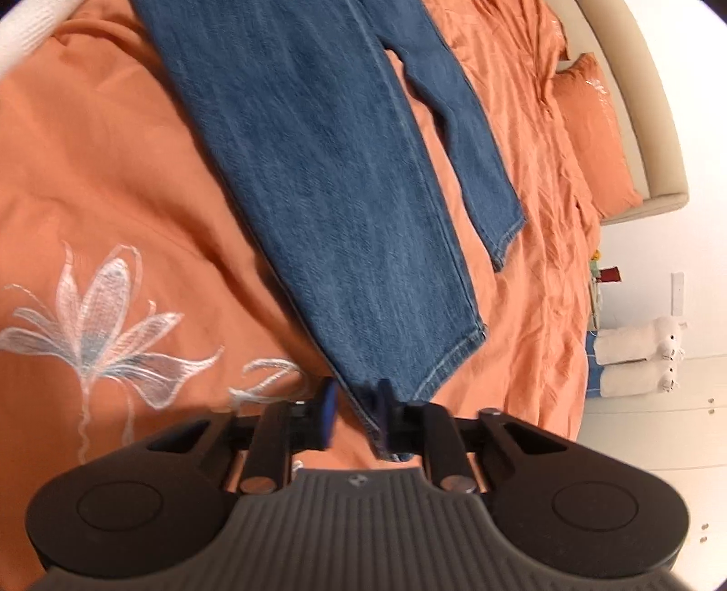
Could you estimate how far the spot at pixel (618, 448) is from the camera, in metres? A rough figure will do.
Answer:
1.42 metres
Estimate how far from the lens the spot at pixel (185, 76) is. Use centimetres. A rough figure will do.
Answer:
13 centimetres
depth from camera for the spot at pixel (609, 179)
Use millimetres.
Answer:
993 millimetres
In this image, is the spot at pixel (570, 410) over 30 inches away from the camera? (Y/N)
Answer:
N
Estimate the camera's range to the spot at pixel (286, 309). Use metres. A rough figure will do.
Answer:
0.18 metres
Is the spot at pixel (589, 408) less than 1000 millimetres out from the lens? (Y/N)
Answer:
N
